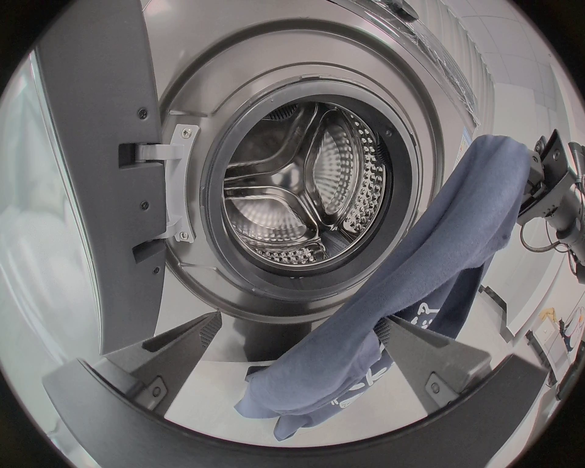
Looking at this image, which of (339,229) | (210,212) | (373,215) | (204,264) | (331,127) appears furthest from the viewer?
(339,229)

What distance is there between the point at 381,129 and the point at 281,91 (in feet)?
0.497

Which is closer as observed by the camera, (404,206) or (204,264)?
(204,264)

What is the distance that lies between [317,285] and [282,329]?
5.31 inches

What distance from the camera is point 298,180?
1.569 feet

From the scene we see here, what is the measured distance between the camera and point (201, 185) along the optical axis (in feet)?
0.522

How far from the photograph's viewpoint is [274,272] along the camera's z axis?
312 millimetres

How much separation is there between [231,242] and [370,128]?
0.278m

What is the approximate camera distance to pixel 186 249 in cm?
18.8

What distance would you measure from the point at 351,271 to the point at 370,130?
0.265m

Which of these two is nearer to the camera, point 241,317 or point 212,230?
point 212,230

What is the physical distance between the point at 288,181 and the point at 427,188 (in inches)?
14.37

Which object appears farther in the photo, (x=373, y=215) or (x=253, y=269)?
(x=373, y=215)

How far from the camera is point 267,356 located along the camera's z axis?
0.383m

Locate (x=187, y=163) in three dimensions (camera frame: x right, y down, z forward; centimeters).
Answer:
(-10.8, -7.3, 13.7)

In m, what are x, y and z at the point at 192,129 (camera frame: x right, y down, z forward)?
(-0.102, -0.109, 0.128)

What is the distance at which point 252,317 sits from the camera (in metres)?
0.276

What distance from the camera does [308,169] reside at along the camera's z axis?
1.537 ft

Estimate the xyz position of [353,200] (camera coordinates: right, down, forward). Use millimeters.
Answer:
(213, -117, 519)

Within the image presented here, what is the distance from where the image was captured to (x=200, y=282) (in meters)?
0.216

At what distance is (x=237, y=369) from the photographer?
0.355m

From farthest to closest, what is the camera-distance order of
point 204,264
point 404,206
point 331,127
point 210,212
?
point 331,127, point 404,206, point 204,264, point 210,212

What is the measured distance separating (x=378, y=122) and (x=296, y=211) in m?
0.385
